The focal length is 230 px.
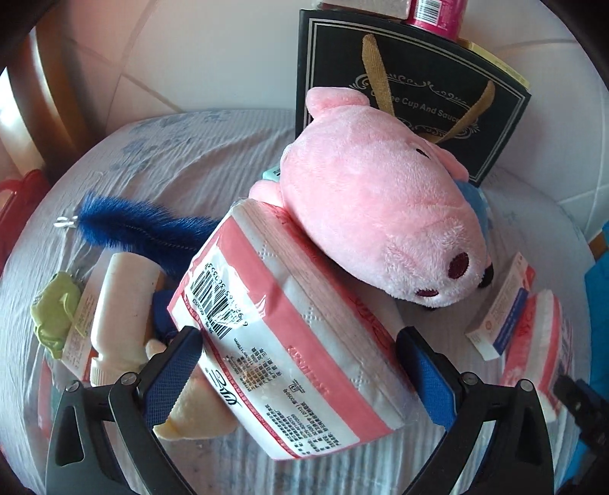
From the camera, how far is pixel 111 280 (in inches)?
4.92

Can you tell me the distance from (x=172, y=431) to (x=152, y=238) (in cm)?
15.4

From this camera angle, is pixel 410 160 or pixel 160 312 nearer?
pixel 410 160

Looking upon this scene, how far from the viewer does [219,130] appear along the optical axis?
0.301 m

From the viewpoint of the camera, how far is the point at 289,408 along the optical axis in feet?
0.288

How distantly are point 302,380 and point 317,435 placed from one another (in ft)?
0.097

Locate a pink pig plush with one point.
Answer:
(385,213)

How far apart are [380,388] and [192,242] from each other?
165 mm

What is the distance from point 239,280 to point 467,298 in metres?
0.209

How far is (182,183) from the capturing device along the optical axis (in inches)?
9.36

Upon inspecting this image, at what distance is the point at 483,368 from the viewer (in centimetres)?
15.0

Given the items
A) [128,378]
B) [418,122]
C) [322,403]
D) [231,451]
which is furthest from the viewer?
[418,122]

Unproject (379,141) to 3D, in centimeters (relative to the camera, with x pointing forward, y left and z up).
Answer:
(7.7, -2.9, 4.4)

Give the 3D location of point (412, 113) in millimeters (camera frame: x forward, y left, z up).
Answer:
(203, -124, 163)

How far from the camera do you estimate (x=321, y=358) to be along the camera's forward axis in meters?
0.083

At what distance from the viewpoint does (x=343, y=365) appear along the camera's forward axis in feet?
0.264

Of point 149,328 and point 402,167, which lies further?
point 149,328

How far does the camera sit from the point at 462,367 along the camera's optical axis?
152mm
